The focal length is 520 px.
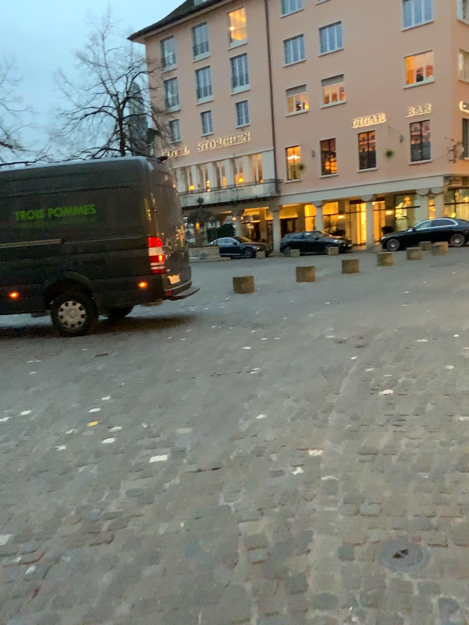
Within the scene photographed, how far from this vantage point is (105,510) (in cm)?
266

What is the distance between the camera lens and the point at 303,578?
199 centimetres

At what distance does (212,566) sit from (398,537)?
80 centimetres

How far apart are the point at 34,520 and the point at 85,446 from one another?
0.92 meters

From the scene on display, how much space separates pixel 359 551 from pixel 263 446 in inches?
47.5

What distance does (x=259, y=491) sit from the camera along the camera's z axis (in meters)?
2.72

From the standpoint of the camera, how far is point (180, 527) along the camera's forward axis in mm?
2436

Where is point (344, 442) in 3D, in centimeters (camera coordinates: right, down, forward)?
(70, 86, 326)

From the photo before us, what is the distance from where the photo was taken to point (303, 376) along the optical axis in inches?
188

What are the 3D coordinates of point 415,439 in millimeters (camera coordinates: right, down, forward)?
(1125, 829, 3205)

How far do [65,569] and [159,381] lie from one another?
283cm

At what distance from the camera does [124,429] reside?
3.80 m

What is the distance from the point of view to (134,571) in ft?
7.00

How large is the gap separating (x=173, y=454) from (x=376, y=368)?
231cm

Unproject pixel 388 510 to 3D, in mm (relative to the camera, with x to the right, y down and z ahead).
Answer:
(724, 957, 2420)

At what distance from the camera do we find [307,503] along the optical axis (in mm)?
2549

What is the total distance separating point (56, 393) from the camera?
486 cm
